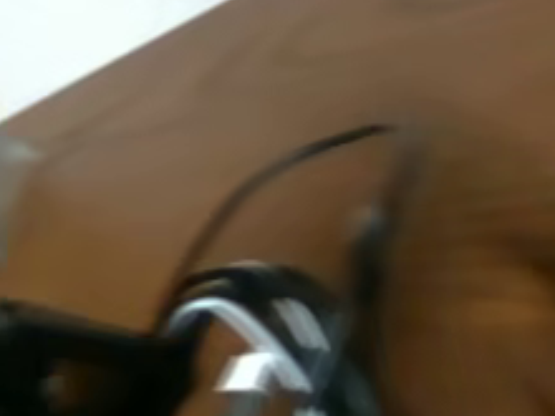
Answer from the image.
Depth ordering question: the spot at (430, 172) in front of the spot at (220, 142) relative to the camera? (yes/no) yes
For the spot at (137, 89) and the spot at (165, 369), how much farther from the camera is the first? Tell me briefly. Just about 473 mm.
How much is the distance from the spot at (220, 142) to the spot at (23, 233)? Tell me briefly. roughly 279 mm
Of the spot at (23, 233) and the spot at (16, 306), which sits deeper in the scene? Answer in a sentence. The spot at (23, 233) is deeper.
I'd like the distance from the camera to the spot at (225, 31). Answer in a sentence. The spot at (225, 31) sits about 714 mm away.
